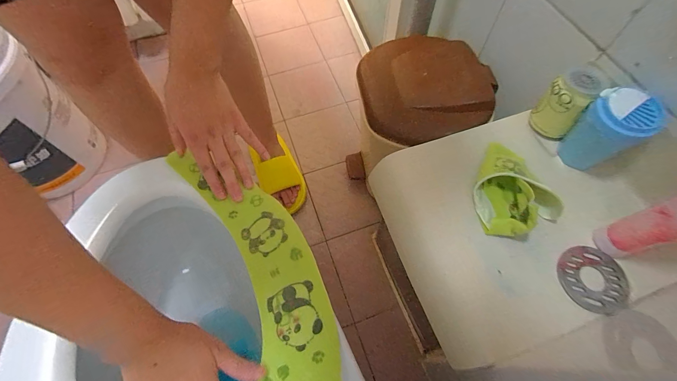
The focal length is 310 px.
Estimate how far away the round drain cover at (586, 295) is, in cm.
39.4
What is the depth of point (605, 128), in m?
0.40
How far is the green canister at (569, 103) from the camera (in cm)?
46.1
